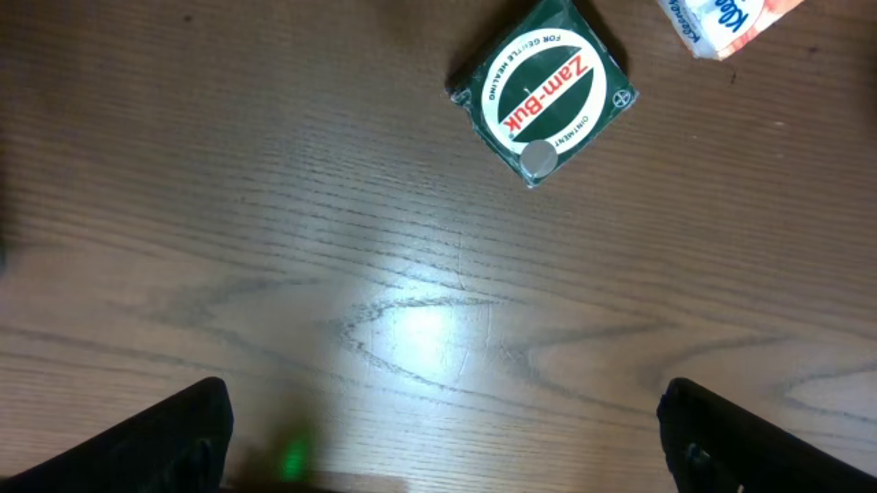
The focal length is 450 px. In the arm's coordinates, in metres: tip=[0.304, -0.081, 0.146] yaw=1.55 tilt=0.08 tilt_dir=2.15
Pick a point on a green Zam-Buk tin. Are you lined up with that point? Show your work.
Green Zam-Buk tin: pixel (546, 91)
Going straight down, the gripper lands at: (422, 191)
Error right in the image ≈ 0.055 m
Error up in the image ≈ 0.054 m
Image right, in the arm's axes = (cos(yaw), sin(yaw)) = (cos(1.55), sin(1.55)) = (0.021, 1.000)
Image up, in the arm's axes = (-sin(yaw), cos(yaw)) = (-1.000, 0.021)
Move = error right · image right + error up · image up = 0.055 · (0.021, 1.000) + 0.054 · (-1.000, 0.021) = (-0.053, 0.056) m
New position = tip + move = (0.304, -0.081) + (-0.053, 0.056) = (0.251, -0.025) m
Distance to move = √((-0.053)² + 0.056²) = 0.077 m
Lined up (within 0.02 m)? 0.077 ≥ 0.02, so no
